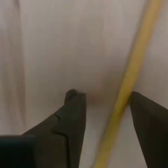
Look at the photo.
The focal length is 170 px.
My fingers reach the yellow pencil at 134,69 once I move 13 millimeters right, 22 millimeters up and 1 millimeter forward.
